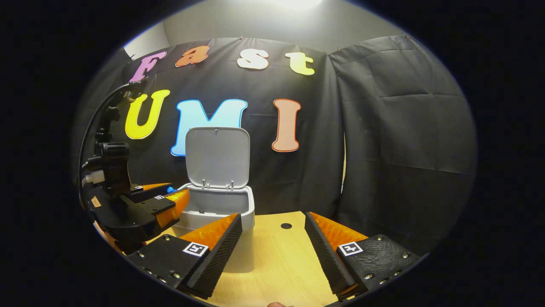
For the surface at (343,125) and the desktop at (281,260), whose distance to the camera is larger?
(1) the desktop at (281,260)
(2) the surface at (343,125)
2
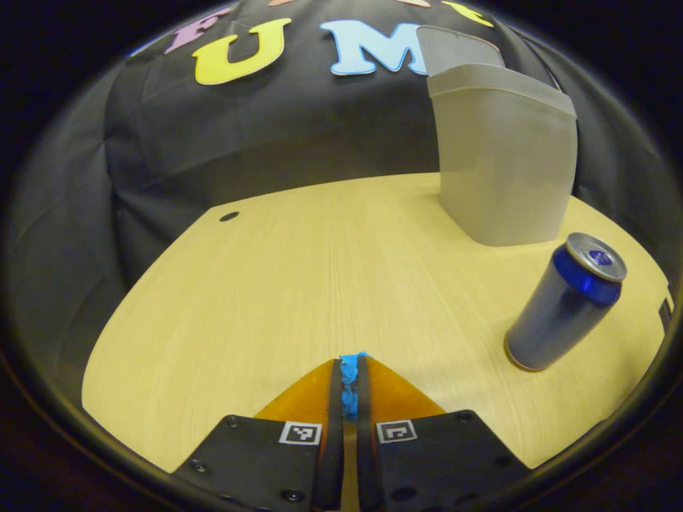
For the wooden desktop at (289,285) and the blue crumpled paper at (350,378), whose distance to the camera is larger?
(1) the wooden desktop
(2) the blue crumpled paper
1
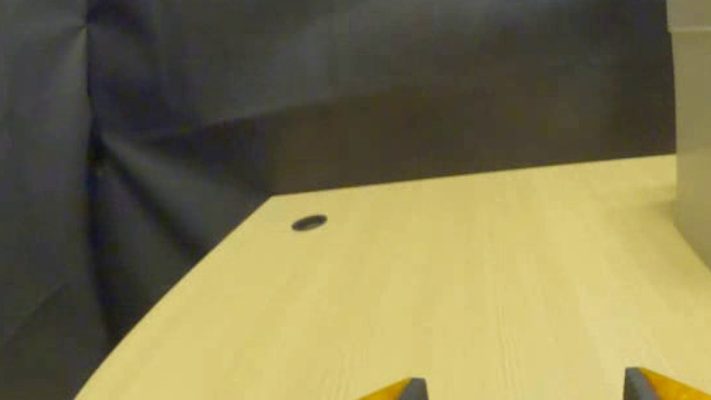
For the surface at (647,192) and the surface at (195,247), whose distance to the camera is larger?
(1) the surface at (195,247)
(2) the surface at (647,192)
1
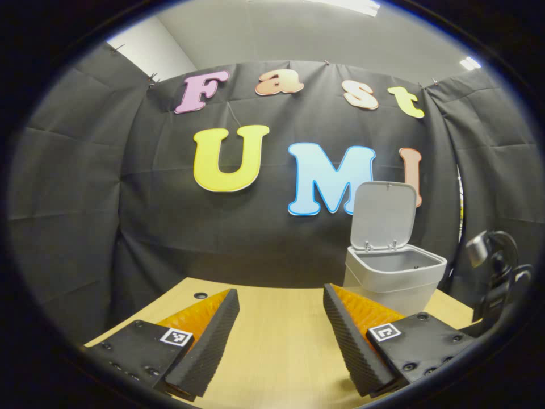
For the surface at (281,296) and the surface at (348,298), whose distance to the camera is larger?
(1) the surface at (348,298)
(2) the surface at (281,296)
2
